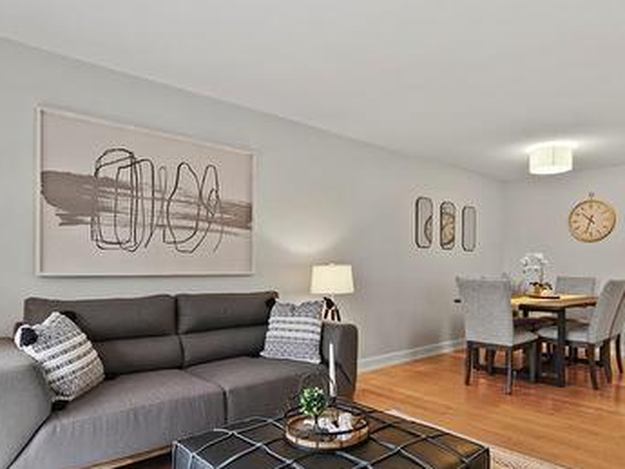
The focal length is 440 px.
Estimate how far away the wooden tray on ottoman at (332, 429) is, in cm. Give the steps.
Edges: (284, 427), (370, 427)
Physical span ≈ 32.8 cm
Span in the image = 370 − 284 = 86 px
Distance from the camera = focal length × physical span ÷ span in the image = 440 × 32.8 ÷ 86 = 167.8 cm
